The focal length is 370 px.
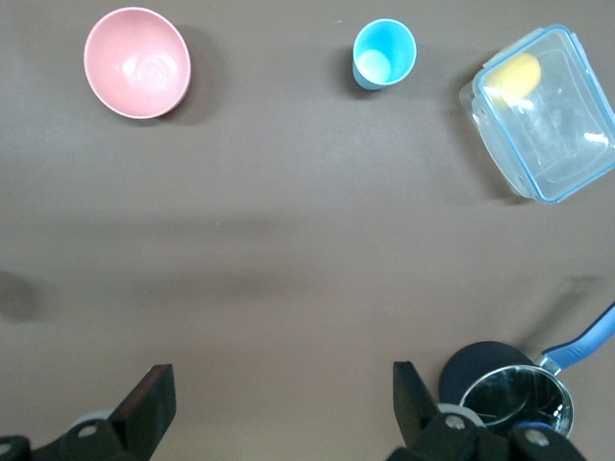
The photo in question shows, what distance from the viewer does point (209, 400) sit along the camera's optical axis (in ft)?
1.996

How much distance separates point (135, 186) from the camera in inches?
21.57

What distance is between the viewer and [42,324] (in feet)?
1.905

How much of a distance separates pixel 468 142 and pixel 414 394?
505 mm

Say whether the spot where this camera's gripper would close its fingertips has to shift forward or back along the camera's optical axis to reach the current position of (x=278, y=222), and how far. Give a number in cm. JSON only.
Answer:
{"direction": "forward", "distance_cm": 39.7}

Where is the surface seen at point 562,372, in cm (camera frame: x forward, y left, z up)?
(60.9, -41.8, -23.2)

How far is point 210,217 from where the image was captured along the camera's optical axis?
558 mm

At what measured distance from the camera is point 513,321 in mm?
595

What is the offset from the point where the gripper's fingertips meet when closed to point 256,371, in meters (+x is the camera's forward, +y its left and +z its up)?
(0.437, 0.076, -0.166)

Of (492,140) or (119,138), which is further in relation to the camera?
(119,138)

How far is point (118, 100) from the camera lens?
1.631ft

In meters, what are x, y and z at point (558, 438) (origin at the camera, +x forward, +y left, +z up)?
(0.094, -0.064, -0.053)

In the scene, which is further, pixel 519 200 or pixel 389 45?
pixel 519 200

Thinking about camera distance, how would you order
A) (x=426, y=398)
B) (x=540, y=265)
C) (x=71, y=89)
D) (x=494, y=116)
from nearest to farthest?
(x=426, y=398)
(x=494, y=116)
(x=71, y=89)
(x=540, y=265)

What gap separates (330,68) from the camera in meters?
0.525

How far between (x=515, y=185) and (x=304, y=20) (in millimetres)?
374

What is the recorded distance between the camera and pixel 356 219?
56.2cm

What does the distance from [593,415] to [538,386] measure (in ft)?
0.520

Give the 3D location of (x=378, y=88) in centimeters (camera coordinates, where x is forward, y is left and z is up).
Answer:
(51.6, -9.5, 19.9)

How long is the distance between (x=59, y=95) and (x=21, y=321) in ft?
1.157

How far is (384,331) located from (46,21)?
66.5cm

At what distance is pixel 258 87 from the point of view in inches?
20.78

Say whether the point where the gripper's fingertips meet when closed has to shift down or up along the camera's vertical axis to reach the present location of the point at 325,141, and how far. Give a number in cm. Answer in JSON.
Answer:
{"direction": "up", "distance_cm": 19.1}

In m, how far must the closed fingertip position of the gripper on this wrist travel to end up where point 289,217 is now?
0.405

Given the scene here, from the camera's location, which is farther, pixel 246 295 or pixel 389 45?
pixel 246 295

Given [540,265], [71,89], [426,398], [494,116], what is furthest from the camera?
[540,265]

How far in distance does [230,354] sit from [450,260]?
37.8 centimetres
